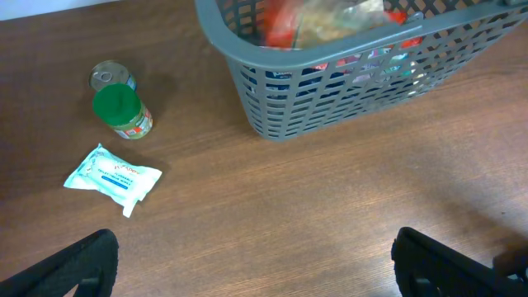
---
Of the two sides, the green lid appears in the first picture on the left.
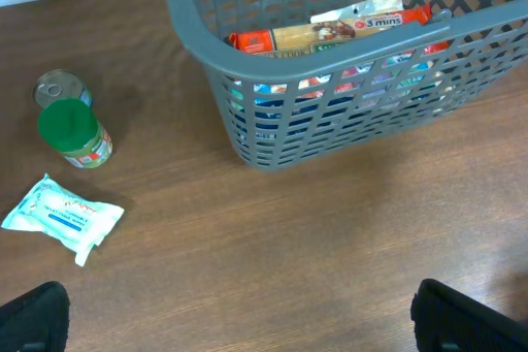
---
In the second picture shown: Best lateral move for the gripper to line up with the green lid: left.
